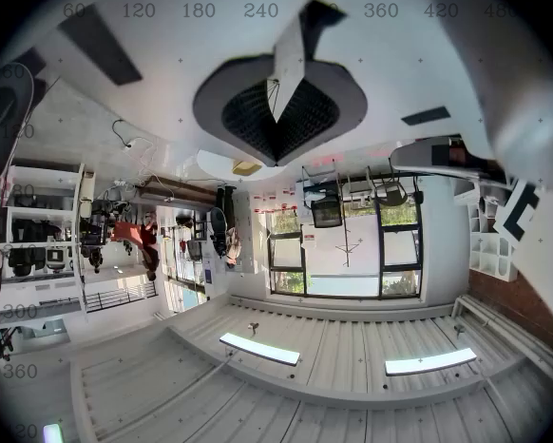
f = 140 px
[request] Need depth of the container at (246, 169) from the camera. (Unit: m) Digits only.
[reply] 0.76
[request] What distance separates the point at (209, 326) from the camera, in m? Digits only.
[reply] 2.34
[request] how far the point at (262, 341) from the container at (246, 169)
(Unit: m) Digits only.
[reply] 2.60
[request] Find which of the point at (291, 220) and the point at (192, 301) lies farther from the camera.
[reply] point at (192, 301)
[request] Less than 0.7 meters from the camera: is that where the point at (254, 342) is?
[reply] nope
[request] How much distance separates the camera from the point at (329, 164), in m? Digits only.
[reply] 2.04
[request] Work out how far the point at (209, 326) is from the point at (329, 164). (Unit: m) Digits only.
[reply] 3.74
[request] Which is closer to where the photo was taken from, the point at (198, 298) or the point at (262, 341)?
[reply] point at (262, 341)
